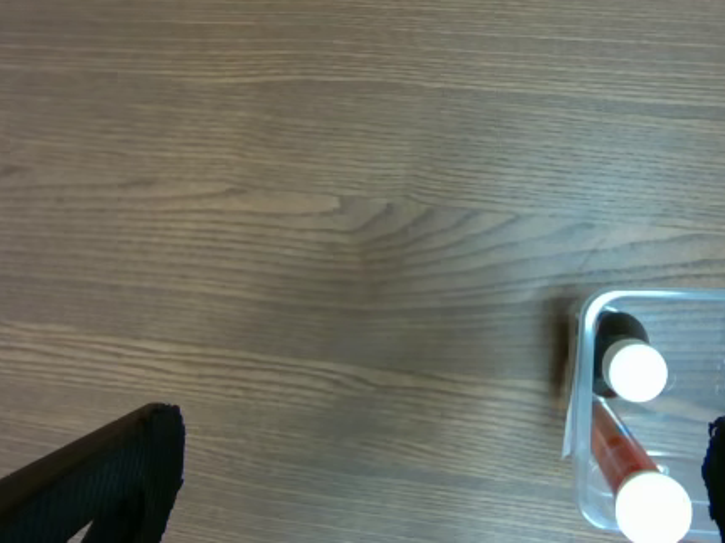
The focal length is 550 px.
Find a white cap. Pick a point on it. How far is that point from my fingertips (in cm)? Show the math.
Where the fingertips would meet: at (438, 436), depth ≈ 9.5 cm
White cap: at (651, 495), depth ≈ 25.0 cm
Ahead = object depth − fingertip depth = 25.0 − 9.5 = 15.5 cm
Right of the fingertips ≈ 9.7 cm
Down from the fingertips ≈ 8.3 cm
Straight-line distance = √(ahead² + right² + down²) = √(15.5² + 9.7² + 8.3²) = 20.1 cm
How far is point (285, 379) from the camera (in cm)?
40.1
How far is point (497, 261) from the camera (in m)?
0.40
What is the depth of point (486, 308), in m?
0.40
